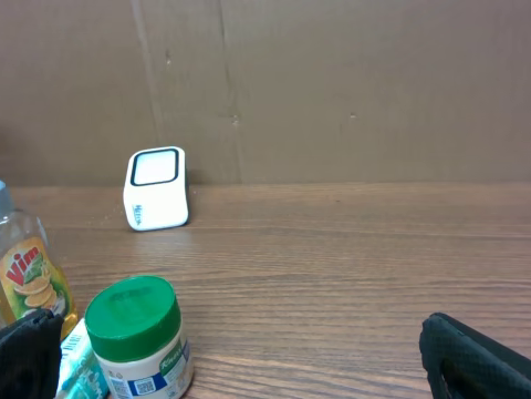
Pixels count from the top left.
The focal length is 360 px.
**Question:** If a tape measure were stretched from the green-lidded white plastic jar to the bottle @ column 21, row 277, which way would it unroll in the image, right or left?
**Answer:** Left.

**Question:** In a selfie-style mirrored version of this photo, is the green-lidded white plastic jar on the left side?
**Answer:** No.

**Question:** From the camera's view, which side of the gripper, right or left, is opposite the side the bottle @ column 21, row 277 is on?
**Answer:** Right.

